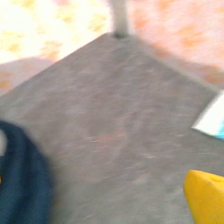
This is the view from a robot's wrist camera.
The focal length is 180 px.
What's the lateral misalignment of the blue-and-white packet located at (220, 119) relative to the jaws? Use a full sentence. With respect to the gripper tips, the lateral displacement of the blue-and-white packet located at (220, 119) is 189 mm to the right.
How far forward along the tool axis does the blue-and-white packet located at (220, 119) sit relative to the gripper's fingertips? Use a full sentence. Along where the gripper points, the separation between its tips and the blue-and-white packet located at (220, 119) is 165 mm.
